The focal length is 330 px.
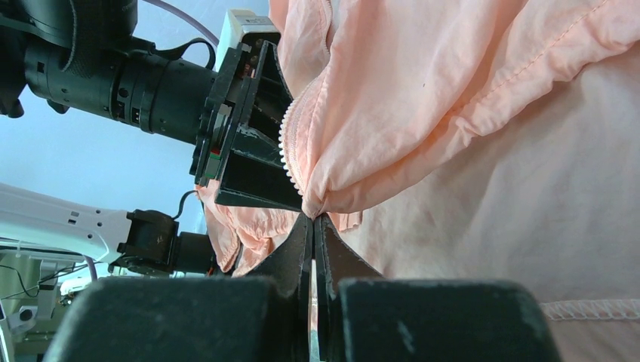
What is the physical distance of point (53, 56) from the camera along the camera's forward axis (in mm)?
190

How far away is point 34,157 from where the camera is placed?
2.155ft

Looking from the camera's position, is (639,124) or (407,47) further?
(407,47)

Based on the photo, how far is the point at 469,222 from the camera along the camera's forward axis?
13.5 centimetres

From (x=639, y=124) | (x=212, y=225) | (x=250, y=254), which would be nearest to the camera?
(x=639, y=124)

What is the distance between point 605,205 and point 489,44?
0.228 feet

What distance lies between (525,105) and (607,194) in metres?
0.041

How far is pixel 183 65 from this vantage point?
0.216 m

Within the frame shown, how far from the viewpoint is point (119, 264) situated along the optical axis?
0.443 metres

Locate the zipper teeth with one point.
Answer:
(286, 151)

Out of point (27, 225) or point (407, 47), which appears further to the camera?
point (27, 225)

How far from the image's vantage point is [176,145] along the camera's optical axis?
0.732 m

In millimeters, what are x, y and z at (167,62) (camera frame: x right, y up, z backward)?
(-98, 78, -211)

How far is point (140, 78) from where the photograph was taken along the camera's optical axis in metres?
0.203

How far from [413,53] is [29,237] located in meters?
0.469

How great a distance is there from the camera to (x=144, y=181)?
2.454ft

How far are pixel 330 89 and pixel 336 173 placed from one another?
1.75 inches

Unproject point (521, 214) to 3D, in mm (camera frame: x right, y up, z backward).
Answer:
(73, -12, -116)
